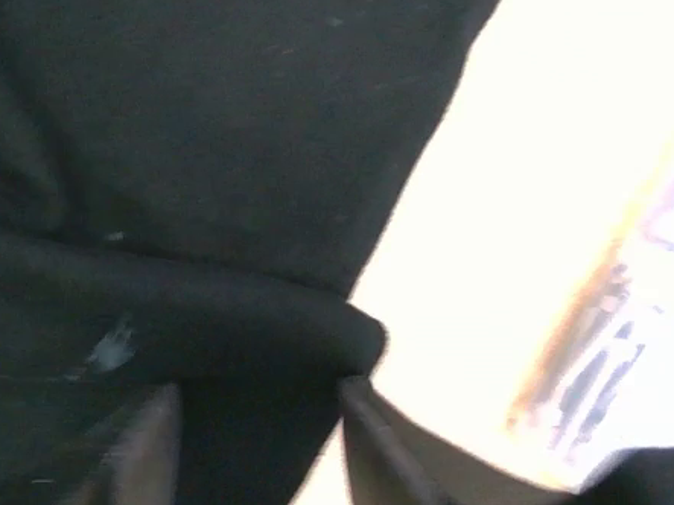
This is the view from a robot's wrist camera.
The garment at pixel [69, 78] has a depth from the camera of 137 mm.
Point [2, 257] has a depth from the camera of 129 mm.
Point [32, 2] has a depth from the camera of 132 mm.
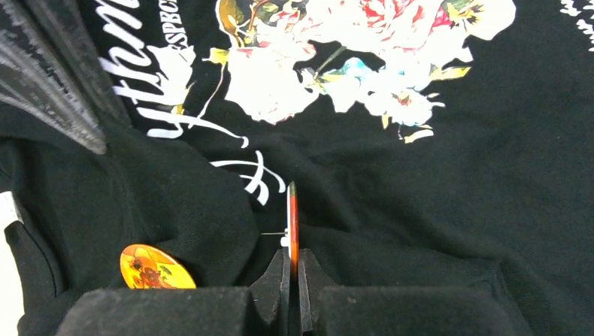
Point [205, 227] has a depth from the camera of 148 mm.
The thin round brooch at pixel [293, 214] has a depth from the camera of 130 mm.
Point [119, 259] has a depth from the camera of 182 mm.
